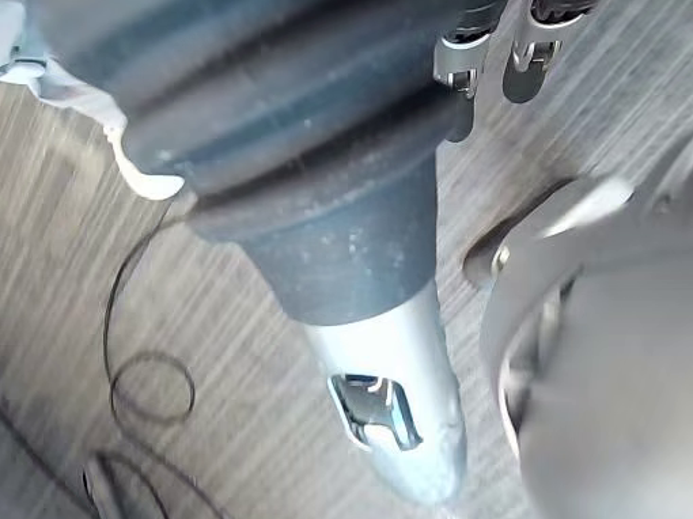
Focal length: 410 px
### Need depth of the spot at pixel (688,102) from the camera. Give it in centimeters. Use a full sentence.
From the lens, the spot at pixel (688,102) is about 51.0cm away.

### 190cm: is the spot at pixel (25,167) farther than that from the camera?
No

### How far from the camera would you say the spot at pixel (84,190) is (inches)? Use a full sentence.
Seen from the camera, the spot at pixel (84,190) lies at a depth of 29.3in.

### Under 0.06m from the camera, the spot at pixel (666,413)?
No

